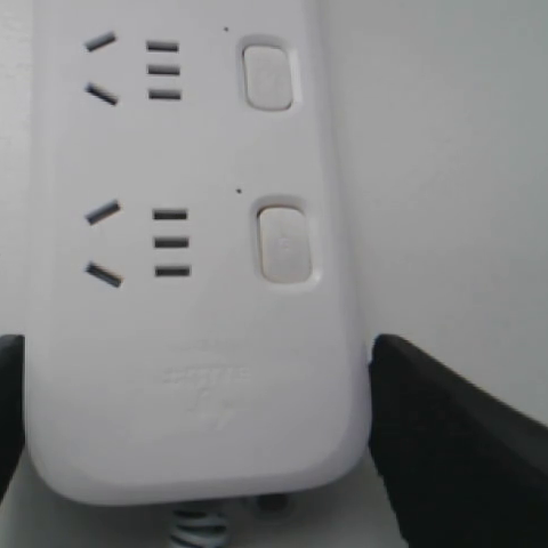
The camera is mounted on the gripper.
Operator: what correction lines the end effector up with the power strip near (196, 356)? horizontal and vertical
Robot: 0.2cm to the left and 1.1cm up
